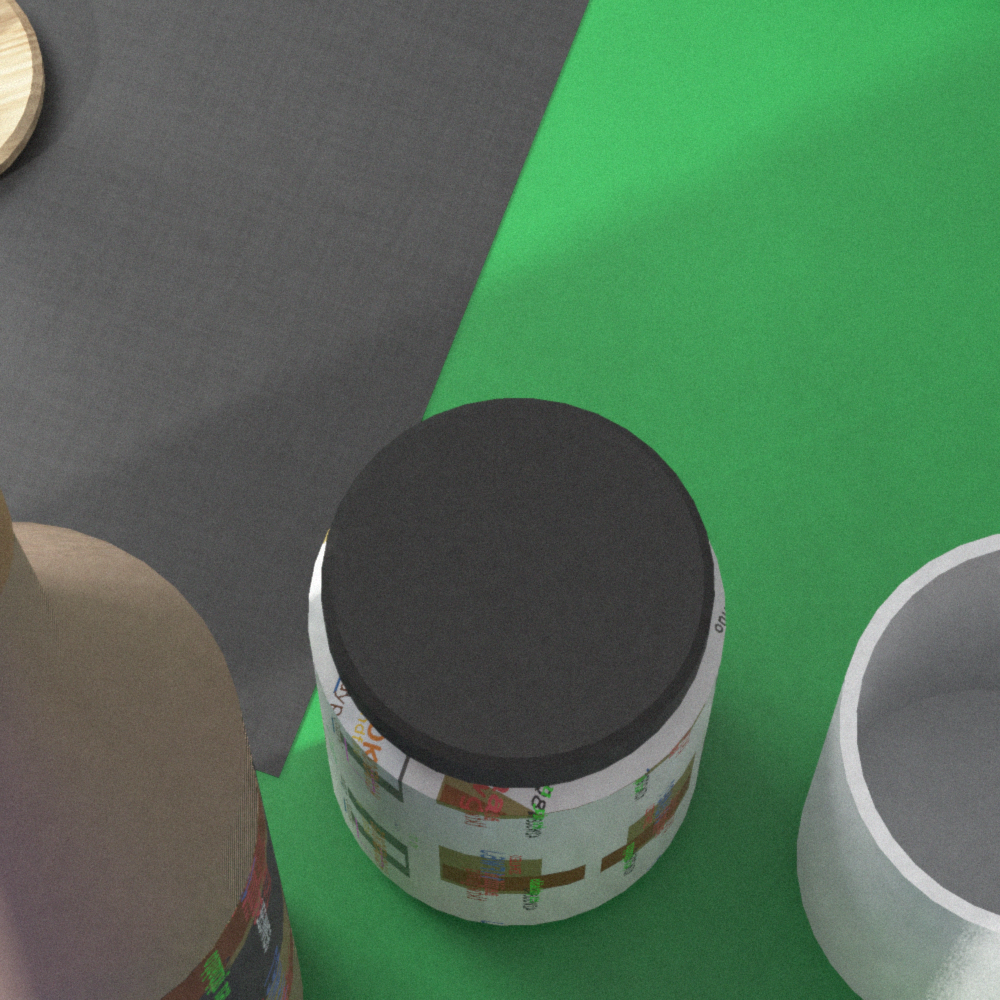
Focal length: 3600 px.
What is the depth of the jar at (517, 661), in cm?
65.5
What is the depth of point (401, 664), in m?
0.632
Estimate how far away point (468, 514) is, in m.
0.641
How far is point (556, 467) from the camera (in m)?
0.644
